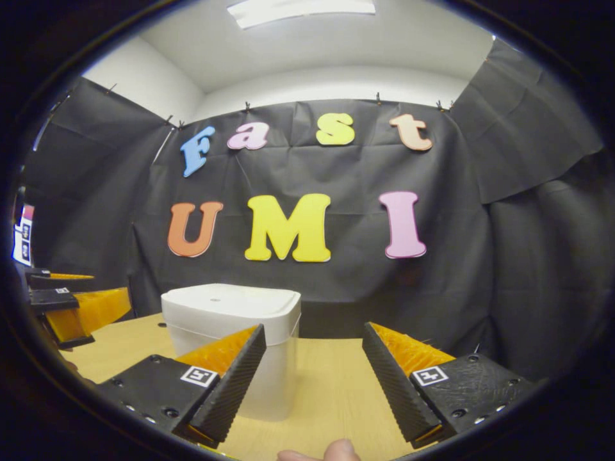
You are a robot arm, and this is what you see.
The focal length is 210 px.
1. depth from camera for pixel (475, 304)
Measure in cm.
58.8 cm
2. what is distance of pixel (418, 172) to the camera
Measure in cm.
75.3 cm
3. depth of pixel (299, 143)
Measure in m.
0.923 m
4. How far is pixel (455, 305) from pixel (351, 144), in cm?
94.3 cm
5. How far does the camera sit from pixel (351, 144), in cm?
88.0 cm
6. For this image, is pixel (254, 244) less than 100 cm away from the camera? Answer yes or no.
yes
